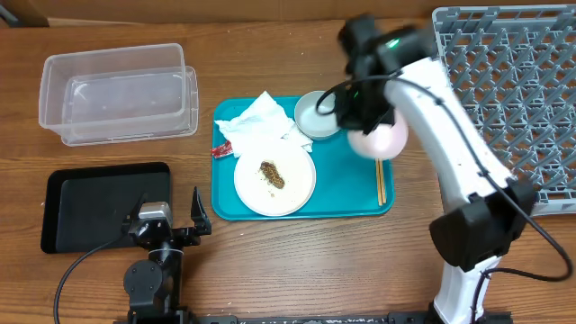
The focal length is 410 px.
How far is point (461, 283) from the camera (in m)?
0.568
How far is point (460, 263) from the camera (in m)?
0.497
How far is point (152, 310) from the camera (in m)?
0.611
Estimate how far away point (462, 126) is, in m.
0.474
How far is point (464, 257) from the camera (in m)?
0.490
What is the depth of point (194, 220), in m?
0.709
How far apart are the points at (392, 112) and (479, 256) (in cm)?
27.5
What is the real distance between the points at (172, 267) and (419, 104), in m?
0.463
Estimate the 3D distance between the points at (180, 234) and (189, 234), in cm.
1.5
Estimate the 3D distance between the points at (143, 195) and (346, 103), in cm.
40.6
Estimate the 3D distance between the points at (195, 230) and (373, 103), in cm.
38.1
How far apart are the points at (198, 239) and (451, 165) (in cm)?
45.7
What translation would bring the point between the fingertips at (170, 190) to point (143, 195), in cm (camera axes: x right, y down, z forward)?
-4.8, 1.0, -0.7
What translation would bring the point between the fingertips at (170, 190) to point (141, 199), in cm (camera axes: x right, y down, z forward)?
-4.8, 1.5, -1.6
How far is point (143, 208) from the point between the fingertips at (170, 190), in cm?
6.0
